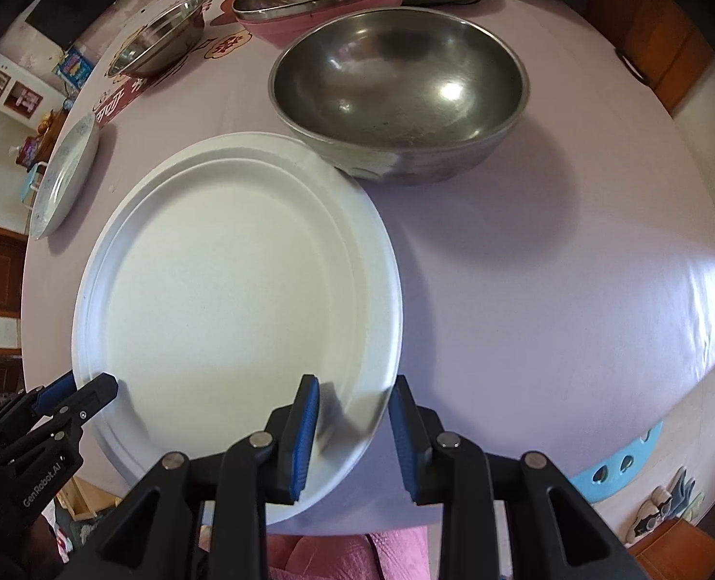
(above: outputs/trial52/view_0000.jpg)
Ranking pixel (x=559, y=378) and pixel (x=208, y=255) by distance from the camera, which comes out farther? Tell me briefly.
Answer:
Probably pixel (x=208, y=255).
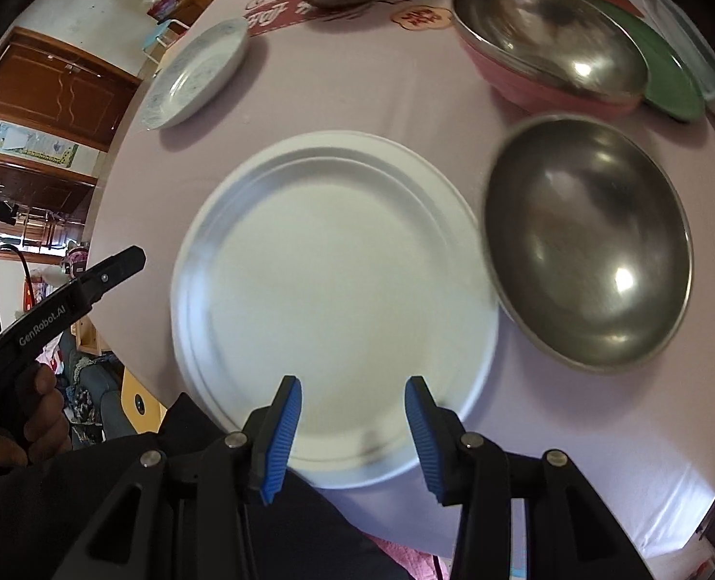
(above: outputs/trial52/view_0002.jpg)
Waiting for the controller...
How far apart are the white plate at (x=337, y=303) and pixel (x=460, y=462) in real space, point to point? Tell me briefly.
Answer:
Roughly 12 cm in a straight line.
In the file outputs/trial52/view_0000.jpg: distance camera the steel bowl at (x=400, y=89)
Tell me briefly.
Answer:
Around 14 cm.
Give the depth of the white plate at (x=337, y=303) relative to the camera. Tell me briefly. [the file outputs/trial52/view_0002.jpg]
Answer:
Depth: 17 cm.
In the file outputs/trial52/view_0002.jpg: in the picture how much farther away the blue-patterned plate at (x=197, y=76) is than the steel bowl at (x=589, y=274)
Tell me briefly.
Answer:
Roughly 15 cm.
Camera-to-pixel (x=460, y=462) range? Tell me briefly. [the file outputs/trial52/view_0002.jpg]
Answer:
Close to 7 cm.
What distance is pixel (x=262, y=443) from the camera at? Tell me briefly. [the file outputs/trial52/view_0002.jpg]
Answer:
Maybe 7 cm.
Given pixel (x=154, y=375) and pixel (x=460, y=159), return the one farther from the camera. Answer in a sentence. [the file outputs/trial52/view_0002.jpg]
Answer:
Pixel (x=154, y=375), it's more distant.
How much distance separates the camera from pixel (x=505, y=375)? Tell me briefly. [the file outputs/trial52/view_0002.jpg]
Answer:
Around 14 cm.
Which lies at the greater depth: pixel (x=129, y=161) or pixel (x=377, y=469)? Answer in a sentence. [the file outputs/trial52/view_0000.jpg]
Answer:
I'd go with pixel (x=129, y=161).
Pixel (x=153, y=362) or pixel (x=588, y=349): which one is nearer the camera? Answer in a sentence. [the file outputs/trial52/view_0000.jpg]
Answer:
That would be pixel (x=588, y=349).
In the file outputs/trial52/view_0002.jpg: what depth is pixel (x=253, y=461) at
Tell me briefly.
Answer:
Looks like 7 cm.
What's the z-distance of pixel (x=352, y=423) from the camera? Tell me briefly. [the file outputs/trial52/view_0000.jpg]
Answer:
11 cm or so.
